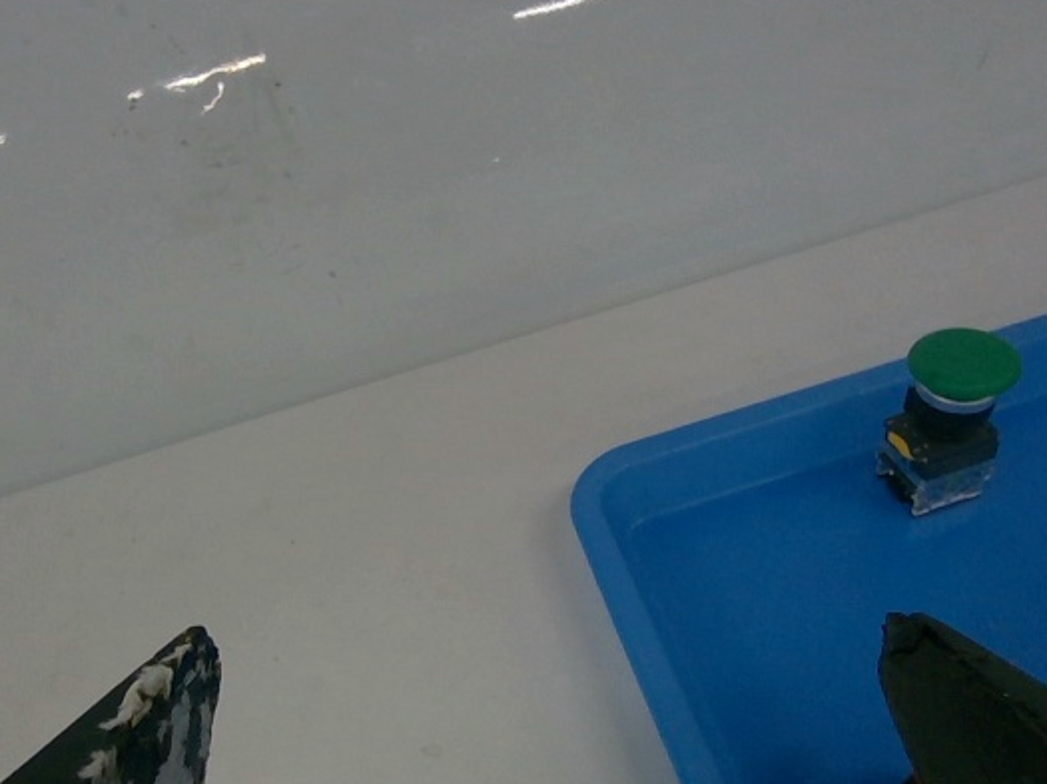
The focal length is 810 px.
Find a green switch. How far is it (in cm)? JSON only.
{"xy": [962, 366], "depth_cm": 30.5}
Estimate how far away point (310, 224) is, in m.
0.471
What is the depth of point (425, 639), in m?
0.359
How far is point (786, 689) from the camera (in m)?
0.311
